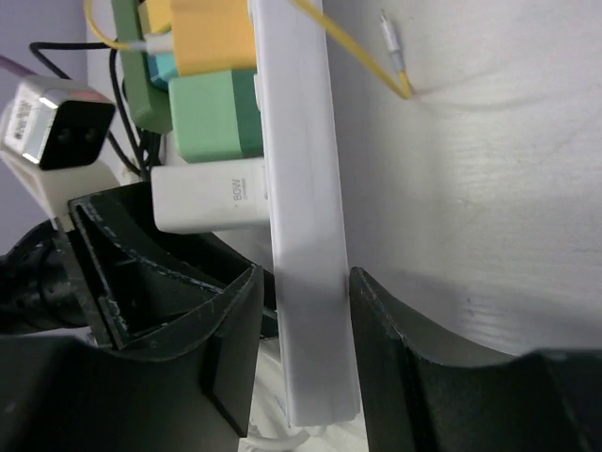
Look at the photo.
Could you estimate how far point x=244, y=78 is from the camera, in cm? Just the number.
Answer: 18.7
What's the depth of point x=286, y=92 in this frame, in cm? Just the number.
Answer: 15.0
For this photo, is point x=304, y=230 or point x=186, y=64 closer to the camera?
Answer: point x=304, y=230
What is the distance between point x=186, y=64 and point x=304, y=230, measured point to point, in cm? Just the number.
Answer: 11.3
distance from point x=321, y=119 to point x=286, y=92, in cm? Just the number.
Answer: 1.8
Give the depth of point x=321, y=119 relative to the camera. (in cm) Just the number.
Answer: 15.0
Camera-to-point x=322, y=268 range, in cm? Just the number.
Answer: 14.6
